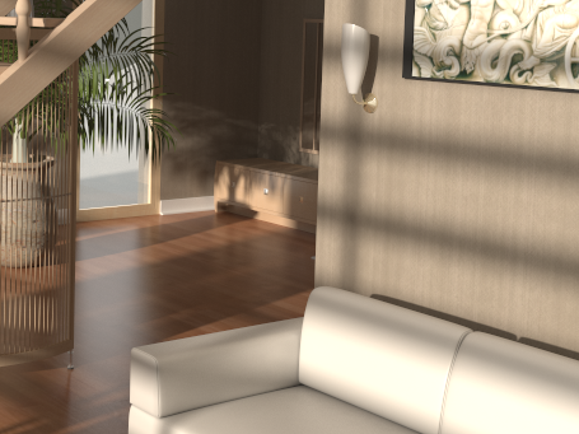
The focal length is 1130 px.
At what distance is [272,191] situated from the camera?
9.39m

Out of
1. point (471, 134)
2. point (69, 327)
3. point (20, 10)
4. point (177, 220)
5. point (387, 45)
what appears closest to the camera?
point (20, 10)

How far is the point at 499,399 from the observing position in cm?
351

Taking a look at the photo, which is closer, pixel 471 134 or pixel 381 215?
pixel 471 134

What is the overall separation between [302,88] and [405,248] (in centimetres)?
555

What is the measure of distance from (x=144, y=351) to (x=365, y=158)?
1.26 meters

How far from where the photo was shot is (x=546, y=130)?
152 inches

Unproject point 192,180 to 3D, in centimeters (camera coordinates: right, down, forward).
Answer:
(-86, -33, 998)

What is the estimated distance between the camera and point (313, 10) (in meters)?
9.66

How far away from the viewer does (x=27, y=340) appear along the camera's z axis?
595 centimetres

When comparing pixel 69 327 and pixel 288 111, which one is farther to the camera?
pixel 288 111

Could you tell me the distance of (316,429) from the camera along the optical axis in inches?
147

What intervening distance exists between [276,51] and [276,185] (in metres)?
1.42

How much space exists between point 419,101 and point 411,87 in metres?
0.07

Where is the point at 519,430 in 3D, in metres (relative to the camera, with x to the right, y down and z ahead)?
(0.68, 0.63, 3.45)

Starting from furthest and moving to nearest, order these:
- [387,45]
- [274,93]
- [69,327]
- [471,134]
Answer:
1. [274,93]
2. [69,327]
3. [387,45]
4. [471,134]

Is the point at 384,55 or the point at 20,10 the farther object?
the point at 384,55

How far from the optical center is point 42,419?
190 inches

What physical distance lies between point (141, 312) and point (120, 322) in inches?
10.0

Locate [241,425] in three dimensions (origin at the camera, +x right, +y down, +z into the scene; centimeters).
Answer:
(-16, 68, 374)

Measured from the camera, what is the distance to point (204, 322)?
21.1ft

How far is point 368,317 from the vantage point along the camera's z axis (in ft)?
13.1

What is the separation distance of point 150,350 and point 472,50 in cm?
156
